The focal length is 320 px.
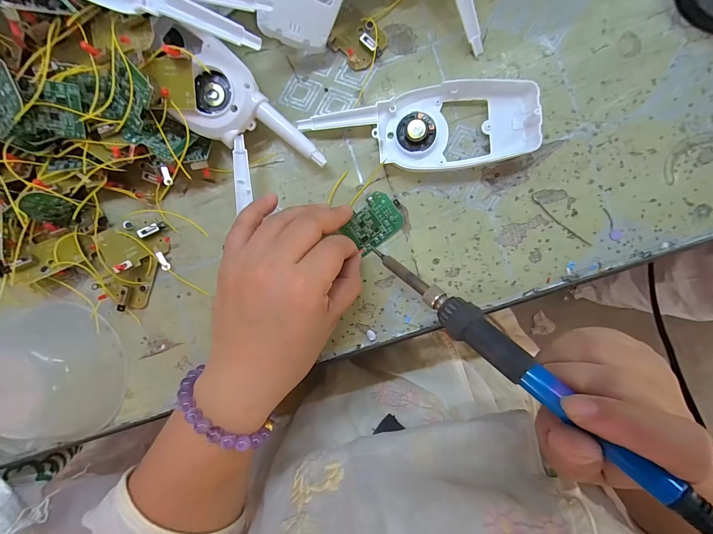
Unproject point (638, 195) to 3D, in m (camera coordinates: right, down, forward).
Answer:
(0.205, -0.052, 0.233)

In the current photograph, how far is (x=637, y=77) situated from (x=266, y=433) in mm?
356

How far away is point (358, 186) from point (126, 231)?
0.594 ft

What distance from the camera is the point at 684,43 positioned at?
0.756 ft

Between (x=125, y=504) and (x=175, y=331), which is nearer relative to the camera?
(x=125, y=504)

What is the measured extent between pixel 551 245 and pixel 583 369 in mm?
116

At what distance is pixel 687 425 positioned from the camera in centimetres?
12.0

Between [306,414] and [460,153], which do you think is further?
[306,414]

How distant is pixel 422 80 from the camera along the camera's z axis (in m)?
0.242

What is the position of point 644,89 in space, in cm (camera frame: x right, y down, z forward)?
(21.0, -12.9, 23.3)

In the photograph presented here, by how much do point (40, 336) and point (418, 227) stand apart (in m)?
0.291

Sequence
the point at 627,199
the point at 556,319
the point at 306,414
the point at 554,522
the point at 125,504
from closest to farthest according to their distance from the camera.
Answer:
the point at 554,522, the point at 125,504, the point at 627,199, the point at 306,414, the point at 556,319

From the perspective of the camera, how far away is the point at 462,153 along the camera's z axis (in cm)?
24.1

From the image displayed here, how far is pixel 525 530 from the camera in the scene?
171 millimetres

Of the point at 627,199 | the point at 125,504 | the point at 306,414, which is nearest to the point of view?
the point at 125,504

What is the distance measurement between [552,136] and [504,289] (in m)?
0.118

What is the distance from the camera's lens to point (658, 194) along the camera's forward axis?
0.232 meters

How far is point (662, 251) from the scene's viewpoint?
0.765 ft

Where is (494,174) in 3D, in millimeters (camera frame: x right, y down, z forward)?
(103, -69, 239)

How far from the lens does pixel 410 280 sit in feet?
0.682

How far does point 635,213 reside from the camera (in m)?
0.233

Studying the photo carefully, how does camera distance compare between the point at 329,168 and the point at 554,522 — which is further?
the point at 329,168

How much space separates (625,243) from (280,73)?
28.8cm
